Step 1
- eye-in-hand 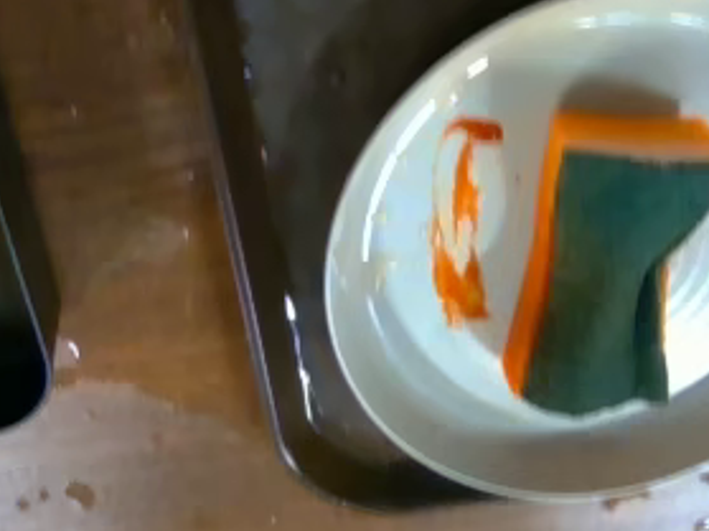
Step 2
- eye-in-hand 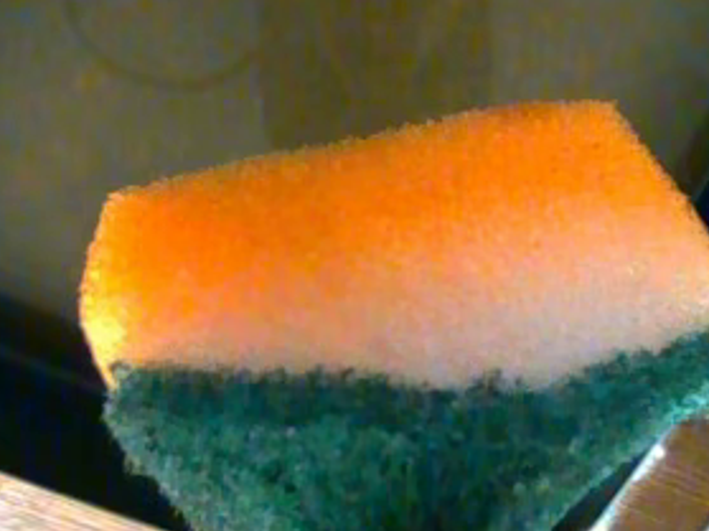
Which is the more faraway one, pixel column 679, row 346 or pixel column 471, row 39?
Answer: pixel column 471, row 39
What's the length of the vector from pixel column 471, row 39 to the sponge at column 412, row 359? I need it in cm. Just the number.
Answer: 13.6
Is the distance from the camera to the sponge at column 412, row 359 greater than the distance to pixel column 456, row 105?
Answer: Nope.
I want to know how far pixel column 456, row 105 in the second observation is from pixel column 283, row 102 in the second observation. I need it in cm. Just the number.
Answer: 4.0
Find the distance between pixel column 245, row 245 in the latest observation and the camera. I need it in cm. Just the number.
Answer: 6.4
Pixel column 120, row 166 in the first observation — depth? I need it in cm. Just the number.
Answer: 26.0
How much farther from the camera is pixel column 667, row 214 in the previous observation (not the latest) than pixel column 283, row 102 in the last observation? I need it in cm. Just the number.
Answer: 5.2
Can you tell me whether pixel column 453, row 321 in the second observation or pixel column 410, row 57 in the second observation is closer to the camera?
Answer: pixel column 453, row 321 in the second observation
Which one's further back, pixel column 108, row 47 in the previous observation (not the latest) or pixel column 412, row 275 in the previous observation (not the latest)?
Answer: pixel column 412, row 275 in the previous observation (not the latest)
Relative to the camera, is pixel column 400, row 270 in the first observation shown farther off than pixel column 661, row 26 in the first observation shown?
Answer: Yep.
